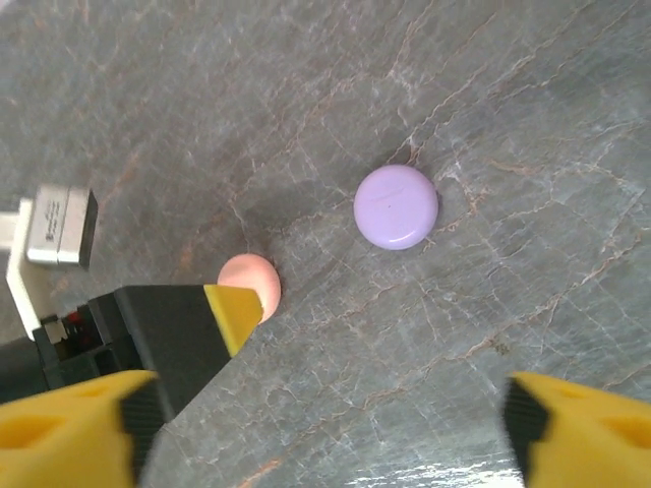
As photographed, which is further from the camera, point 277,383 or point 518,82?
point 277,383

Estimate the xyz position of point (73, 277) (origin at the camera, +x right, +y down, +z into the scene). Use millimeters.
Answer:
(-247, 35, 380)

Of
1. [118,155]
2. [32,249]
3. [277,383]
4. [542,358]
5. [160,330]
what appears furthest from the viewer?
[118,155]

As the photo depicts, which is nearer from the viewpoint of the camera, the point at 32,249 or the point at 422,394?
the point at 32,249

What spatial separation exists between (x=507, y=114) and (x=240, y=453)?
0.965ft

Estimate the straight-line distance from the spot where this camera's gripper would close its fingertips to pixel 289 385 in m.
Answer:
0.199

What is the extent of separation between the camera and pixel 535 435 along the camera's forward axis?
3.32 inches

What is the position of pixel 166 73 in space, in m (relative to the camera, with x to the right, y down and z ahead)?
(-0.135, -0.138, 0.327)

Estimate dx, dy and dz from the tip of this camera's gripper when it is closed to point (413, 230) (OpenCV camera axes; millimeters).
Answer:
(46, -41, 128)

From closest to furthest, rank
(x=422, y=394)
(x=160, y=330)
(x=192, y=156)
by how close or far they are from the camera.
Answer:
(x=160, y=330) → (x=422, y=394) → (x=192, y=156)

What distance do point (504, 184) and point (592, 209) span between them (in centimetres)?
4.5

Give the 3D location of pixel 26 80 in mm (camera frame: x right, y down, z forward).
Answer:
(-315, -167, 411)

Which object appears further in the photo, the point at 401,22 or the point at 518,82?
the point at 401,22

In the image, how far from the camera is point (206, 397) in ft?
1.017

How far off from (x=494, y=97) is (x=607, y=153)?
0.064 m

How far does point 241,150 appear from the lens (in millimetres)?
295

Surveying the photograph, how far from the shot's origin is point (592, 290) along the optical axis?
0.202 metres

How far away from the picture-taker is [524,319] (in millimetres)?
216

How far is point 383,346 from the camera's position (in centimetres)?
24.9

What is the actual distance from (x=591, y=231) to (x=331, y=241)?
0.147 meters

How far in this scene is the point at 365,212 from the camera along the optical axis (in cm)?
23.3

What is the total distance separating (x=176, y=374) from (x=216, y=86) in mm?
225

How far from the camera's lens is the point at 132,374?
8.9 centimetres

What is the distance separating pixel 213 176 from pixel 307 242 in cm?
9.7

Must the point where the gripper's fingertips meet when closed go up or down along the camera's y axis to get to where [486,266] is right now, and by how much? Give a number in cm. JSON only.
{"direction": "up", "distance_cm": 2.0}

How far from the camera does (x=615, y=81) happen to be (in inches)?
7.77

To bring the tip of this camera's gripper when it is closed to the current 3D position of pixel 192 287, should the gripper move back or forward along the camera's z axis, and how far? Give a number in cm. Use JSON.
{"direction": "forward", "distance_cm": 8.9}
